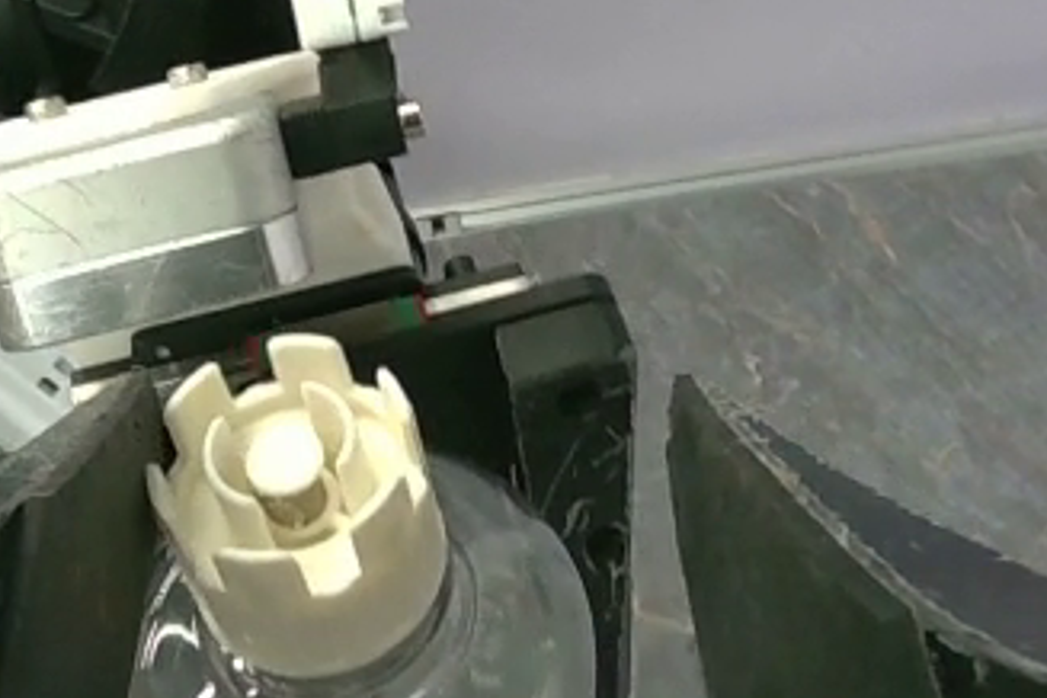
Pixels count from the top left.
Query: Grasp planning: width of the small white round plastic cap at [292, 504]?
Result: about 2.9 centimeters
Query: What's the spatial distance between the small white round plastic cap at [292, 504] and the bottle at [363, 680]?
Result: about 2.5 centimeters
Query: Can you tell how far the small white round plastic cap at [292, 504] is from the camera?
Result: about 13.9 centimeters
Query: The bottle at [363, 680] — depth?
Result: about 14.8 centimeters
